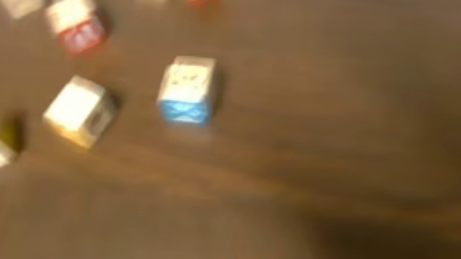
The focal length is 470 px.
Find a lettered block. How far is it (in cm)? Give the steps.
Location: (72, 16)
Opposite edges: (53, 32), (96, 11)
Size in the image = √((96 − 53)² + (32 − 11)²) = 48 px
Actual size ≈ 3.7 cm
Depth = focal length × actual size ÷ size in the image = 470 × 3.7 ÷ 48 = 36.2 cm
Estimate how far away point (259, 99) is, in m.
0.34
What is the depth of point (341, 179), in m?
0.31
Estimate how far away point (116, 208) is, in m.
0.32
